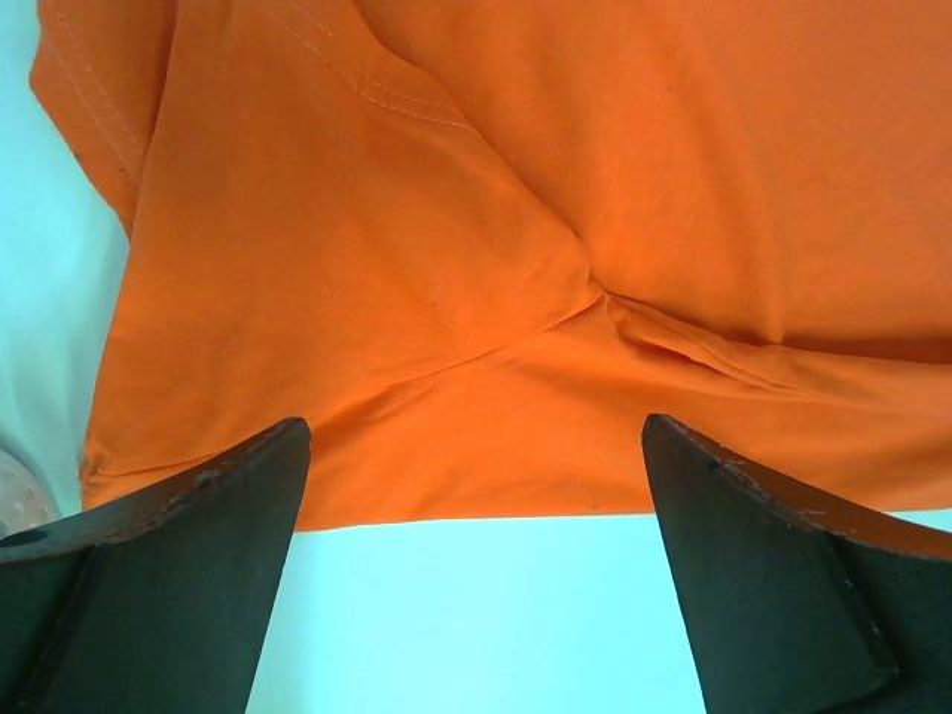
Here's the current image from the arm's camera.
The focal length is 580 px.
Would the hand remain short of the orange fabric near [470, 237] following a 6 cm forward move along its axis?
Yes.
